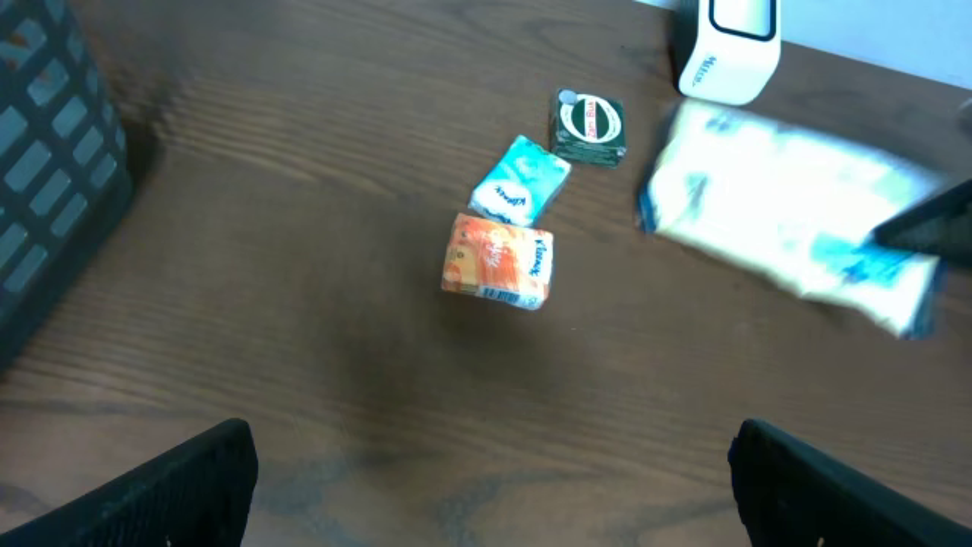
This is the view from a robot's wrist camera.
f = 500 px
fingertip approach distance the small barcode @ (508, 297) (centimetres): 24
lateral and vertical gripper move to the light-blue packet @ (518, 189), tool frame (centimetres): 2 right, 3 down
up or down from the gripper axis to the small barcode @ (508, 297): down
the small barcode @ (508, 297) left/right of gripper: right
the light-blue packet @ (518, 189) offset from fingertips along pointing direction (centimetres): 29
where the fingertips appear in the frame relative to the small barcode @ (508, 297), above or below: below
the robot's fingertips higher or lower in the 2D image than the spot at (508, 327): lower
